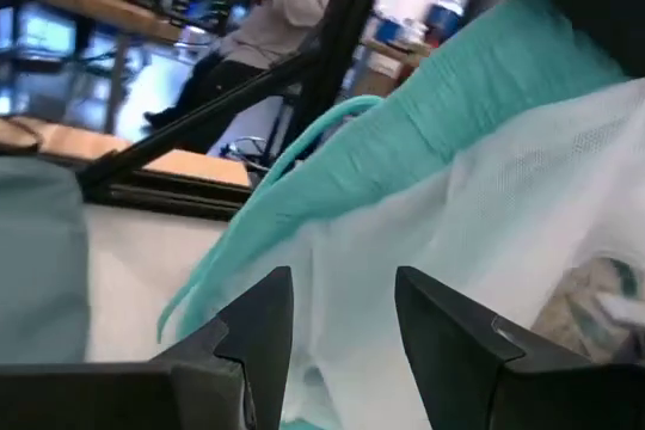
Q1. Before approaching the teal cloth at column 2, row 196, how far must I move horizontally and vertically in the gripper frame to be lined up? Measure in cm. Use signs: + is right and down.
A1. [-22.8, 2.3]

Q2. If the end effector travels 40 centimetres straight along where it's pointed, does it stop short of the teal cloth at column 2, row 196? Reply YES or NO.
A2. NO

